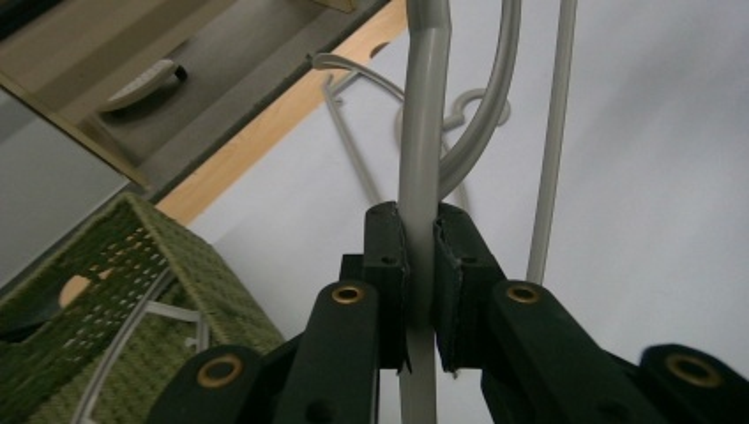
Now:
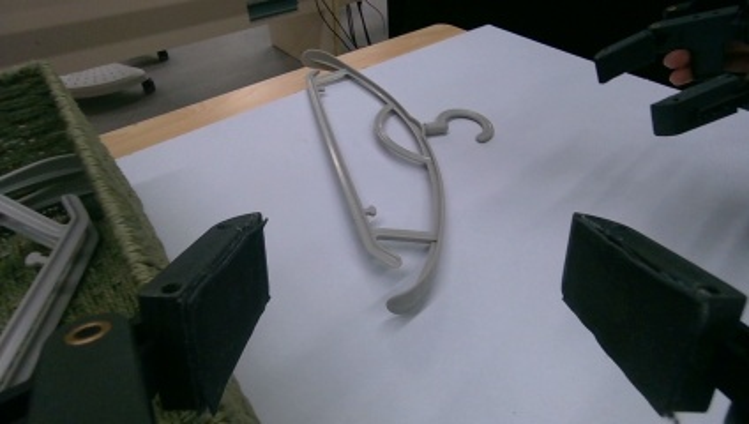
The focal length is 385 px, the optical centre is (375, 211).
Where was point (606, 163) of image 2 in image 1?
[628, 122]
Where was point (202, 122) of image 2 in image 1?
[246, 158]
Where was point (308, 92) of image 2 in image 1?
[327, 105]
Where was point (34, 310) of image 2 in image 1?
hidden
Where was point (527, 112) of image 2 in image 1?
[542, 72]
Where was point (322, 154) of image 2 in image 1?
[354, 175]
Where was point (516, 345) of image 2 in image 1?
hidden
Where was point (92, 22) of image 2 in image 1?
[115, 39]
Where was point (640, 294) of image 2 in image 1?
on the gripper
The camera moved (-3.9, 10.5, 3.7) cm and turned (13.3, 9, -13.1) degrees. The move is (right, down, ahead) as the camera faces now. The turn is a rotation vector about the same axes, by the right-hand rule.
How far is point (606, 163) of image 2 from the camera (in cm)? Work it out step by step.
Same point in image 1: (628, 122)
Lens distortion: small
With the camera's turn undone = (628, 122) rotated by (-13.3, -9, 13.1) degrees = (550, 263)
Shift in y = 263 − 163 = 100 px
Pixels from centre = 263 − 211 = 52 px
Depth = (focal length × move down − pixels from centre × move ahead) / shift = (385 × 10.5 − 52 × 3.7) / 100 = (4042.5 − 192.4) / 100 = 3850.1 / 100 = 38.5 cm
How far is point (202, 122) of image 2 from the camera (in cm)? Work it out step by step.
Same point in image 1: (246, 158)
Lens distortion: small
With the camera's turn undone = (246, 158) rotated by (-13.3, -9, 13.1) degrees = (183, 210)
Shift in y = 210 − 122 = 88 px
Pixels from centre = 210 − 211 = -1 px
Depth = (focal length × move down − pixels from centre × move ahead) / shift = (385 × 10.5 − (-1) × 3.7) / 88 = (4042.5 − (-3.7)) / 88 = 4046.2 / 88 = 46.0 cm
